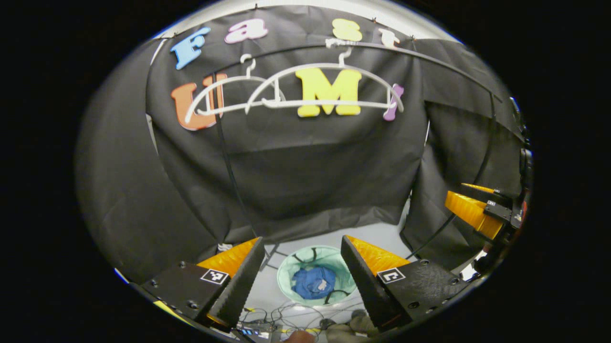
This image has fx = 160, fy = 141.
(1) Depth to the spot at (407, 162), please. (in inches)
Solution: 31.6 inches
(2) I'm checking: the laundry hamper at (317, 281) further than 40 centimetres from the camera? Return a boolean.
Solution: True
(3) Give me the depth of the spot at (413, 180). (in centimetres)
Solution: 85.7 centimetres
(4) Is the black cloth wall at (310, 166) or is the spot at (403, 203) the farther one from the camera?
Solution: The spot at (403, 203)
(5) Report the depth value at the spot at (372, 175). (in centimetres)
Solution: 89.7 centimetres
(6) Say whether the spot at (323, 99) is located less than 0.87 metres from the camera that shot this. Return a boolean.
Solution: True
